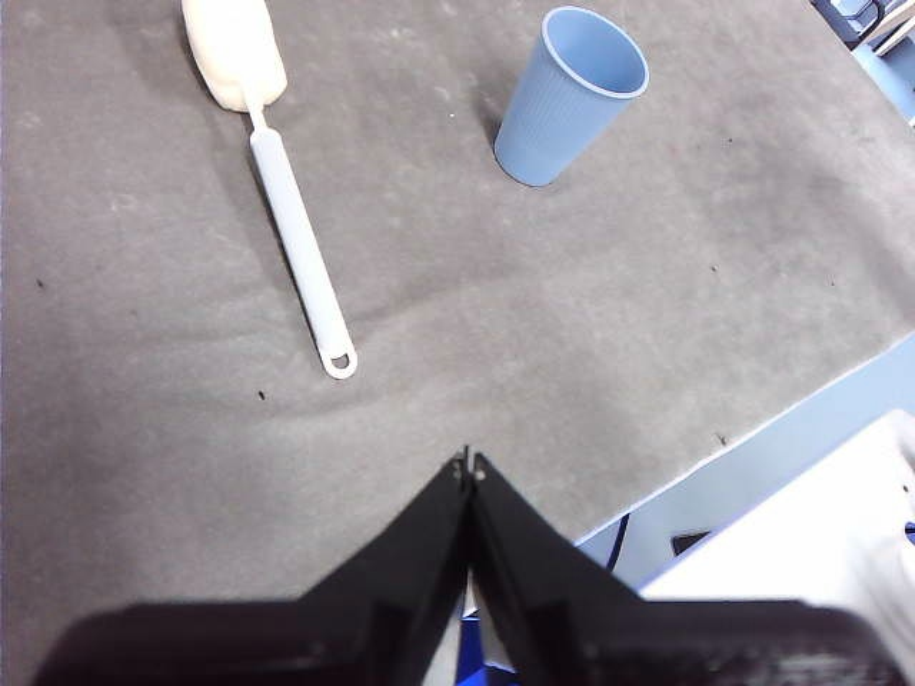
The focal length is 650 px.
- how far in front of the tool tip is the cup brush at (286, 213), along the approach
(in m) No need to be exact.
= 0.28
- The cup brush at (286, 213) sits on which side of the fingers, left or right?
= left
